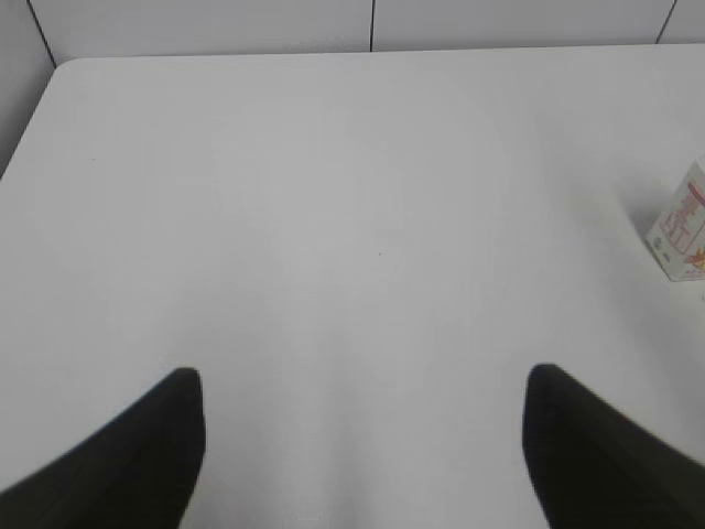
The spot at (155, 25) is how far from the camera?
64.8 centimetres.

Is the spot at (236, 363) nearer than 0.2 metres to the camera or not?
No.

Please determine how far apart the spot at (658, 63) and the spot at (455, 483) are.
59.5 centimetres.

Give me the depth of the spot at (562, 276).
45.5 centimetres.

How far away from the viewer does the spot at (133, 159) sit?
54.4 centimetres.

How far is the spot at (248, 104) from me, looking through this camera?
61.1 centimetres.

